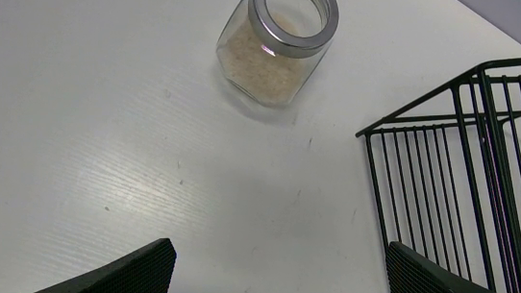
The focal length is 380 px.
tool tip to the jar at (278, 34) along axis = 18.0 centimeters
